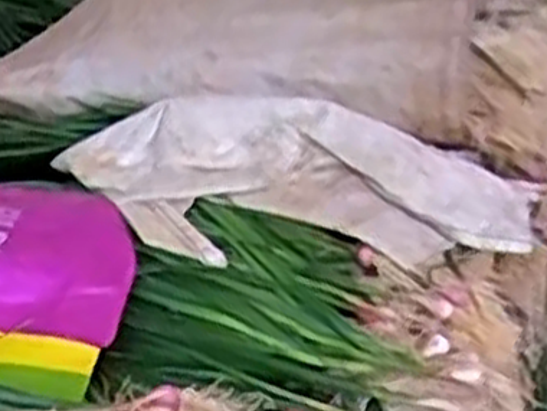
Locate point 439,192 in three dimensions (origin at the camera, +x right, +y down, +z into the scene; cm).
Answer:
(13.6, -1.0, 89.7)

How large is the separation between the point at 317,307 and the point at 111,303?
0.524 feet

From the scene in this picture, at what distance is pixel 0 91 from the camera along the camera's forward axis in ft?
3.735

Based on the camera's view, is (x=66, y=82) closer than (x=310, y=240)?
No

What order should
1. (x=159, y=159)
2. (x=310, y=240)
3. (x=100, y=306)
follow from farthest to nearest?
1. (x=159, y=159)
2. (x=310, y=240)
3. (x=100, y=306)

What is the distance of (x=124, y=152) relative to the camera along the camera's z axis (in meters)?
1.009

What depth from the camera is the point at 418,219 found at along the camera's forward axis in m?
0.902

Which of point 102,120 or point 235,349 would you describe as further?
point 102,120

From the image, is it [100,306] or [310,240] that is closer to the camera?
[100,306]

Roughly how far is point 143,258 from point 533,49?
0.376 m

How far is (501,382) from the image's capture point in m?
0.807

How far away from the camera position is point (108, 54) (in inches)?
42.12

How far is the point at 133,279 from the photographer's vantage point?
2.735 feet

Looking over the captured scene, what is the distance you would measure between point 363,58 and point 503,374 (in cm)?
29.4

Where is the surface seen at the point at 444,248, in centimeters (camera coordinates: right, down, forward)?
(14.0, 3.6, 89.3)

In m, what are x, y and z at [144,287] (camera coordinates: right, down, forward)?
(-0.102, 0.065, 0.856)

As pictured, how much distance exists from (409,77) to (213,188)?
0.642 ft

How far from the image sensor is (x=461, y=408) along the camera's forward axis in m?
0.811

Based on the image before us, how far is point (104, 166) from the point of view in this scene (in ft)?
3.285

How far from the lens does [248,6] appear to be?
3.324ft

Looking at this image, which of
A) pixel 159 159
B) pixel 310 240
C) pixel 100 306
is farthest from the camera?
pixel 159 159

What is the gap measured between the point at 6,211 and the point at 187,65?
9.03 inches

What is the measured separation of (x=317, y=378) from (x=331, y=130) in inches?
9.58
